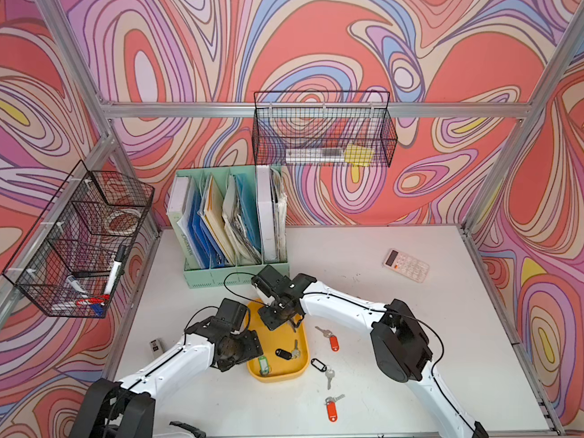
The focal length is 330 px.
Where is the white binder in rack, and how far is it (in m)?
(266, 213), 0.954 m
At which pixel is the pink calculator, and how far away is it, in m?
(407, 265), 1.098 m
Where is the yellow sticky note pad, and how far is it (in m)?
(355, 154), 0.931 m
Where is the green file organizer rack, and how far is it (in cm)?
(228, 223), 93.7 cm
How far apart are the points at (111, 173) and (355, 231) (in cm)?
82.1
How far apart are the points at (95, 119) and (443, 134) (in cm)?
100.6
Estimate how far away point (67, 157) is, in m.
0.80
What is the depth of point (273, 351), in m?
0.92
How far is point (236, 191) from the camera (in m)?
1.00
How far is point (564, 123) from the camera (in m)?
0.82
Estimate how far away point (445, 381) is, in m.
0.63
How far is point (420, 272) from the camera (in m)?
1.09
